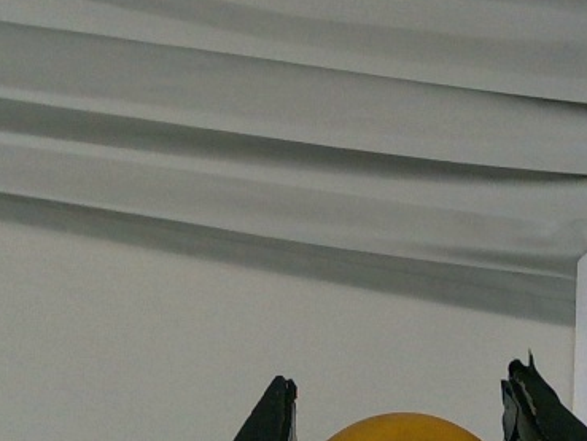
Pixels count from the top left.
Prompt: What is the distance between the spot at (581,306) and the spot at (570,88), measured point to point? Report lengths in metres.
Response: Approx. 0.388 m.

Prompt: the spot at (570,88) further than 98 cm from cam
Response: No.

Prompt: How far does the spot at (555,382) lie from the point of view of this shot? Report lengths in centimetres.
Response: Approx. 81.0 cm.

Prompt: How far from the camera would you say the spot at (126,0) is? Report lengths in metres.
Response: Approx. 0.490 m.

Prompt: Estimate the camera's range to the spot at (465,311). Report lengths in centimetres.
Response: Approx. 85.5 cm.

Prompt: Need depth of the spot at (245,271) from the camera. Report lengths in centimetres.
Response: Approx. 88.4 cm.

